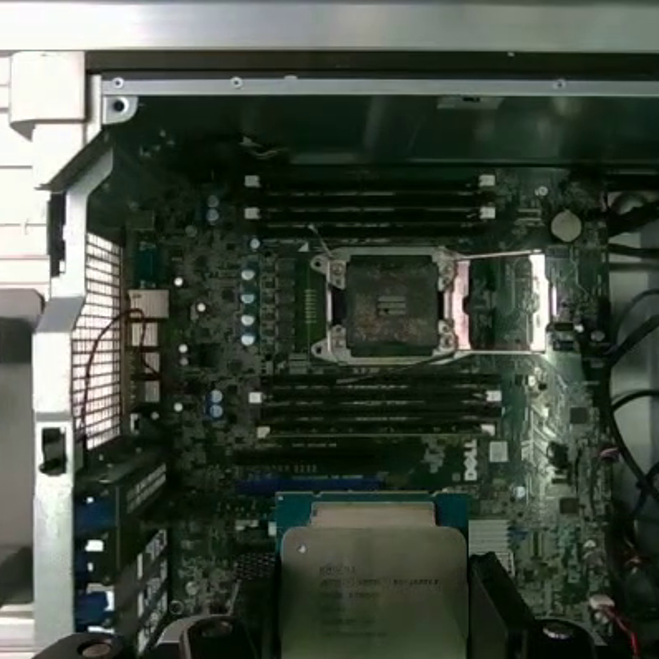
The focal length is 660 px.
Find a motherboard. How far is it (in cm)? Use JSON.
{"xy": [371, 330], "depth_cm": 42.2}
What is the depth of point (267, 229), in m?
0.421
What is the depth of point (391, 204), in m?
0.425
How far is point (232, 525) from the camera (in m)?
0.418
